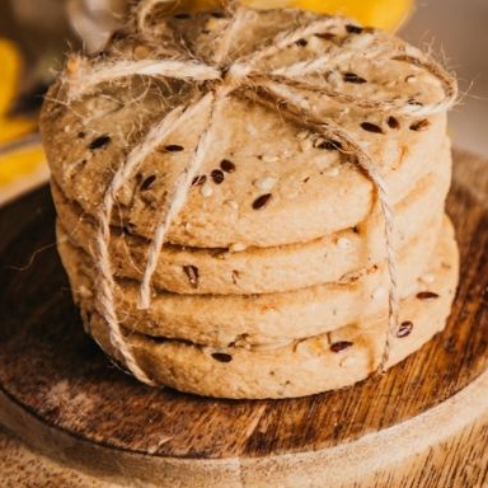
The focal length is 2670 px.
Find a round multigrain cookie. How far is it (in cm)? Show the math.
Position in the image: (245, 132)
Edges: (43, 144), (444, 116)
Span in the image = √((444 − 43)² + (144 − 116)²) = 402 px
Physical span ≈ 6.0 cm
Distance = focal length × physical span ÷ span in the image = 2670 × 6.0 ÷ 402 = 39.9 cm
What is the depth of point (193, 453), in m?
0.40
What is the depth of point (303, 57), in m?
0.42
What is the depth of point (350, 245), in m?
0.40
